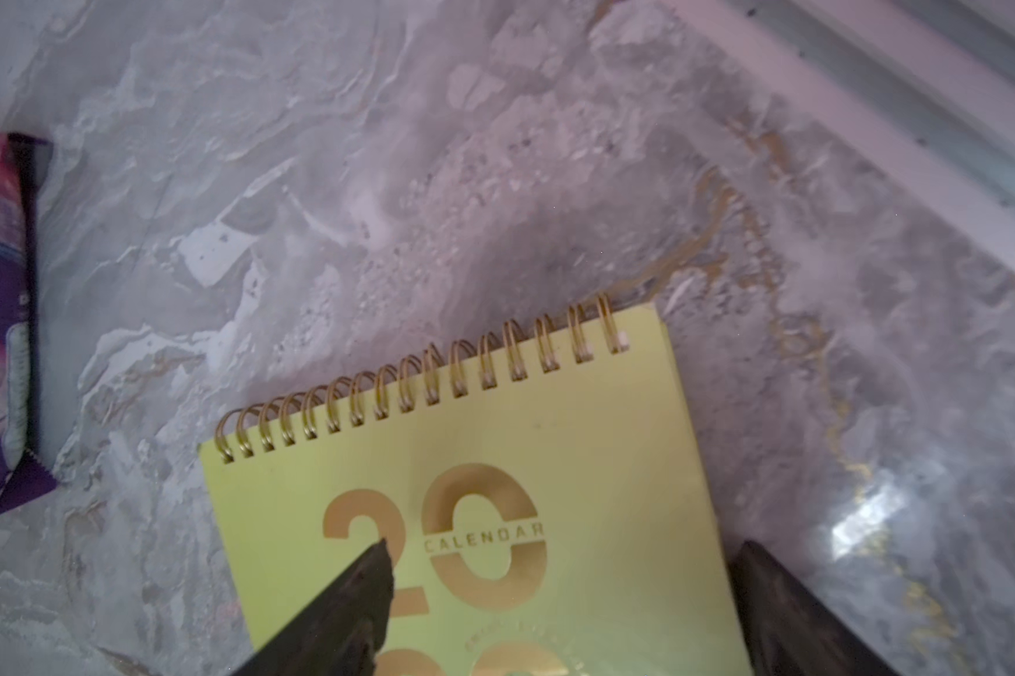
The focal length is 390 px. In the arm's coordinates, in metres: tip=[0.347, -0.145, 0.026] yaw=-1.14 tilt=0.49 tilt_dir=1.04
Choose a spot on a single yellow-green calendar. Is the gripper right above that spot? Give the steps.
Single yellow-green calendar: pixel (482, 514)
Where the gripper would land: (560, 564)
Gap right in the image ≈ -0.021 m
Gap up in the image ≈ 0.010 m
Image right, in the arm's axes = (cos(yaw), sin(yaw)) = (cos(-1.14), sin(-1.14)) = (0.418, -0.909)
Image up, in the arm's axes = (-sin(yaw), cos(yaw)) = (0.909, 0.418)
Move = gap right × image right + gap up × image up = -0.021 × (0.418, -0.909) + 0.010 × (0.909, 0.418) = (0.000, 0.023) m
Goal = tip + move = (0.347, -0.145) + (0.000, 0.023) = (0.347, -0.122) m
Length of the move = √(0.000² + 0.023²) = 0.023 m
Lined up (within 0.02 m)? 0.023 ≥ 0.02, so no
